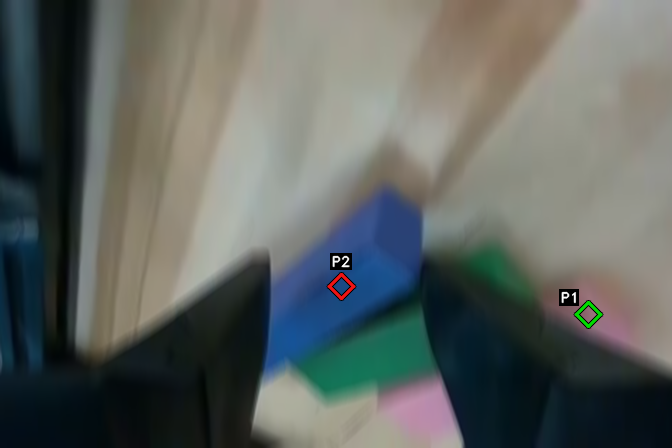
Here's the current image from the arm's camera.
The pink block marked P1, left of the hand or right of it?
Right
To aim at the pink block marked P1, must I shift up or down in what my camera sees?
Down
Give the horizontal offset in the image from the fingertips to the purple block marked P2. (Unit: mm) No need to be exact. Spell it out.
Left: three millimetres
